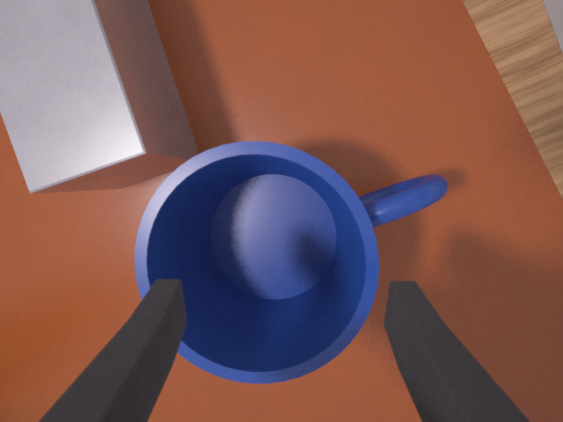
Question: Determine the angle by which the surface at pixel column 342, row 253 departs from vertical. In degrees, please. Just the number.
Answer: 10

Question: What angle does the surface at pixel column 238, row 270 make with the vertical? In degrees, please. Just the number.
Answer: 90

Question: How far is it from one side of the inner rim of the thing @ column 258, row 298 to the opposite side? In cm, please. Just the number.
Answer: 8

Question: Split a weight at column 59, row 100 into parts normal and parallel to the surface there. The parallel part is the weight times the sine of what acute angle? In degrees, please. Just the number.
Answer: 0

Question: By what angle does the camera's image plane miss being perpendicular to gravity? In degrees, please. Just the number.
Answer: 7

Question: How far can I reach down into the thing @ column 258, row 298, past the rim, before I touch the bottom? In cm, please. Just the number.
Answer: 7

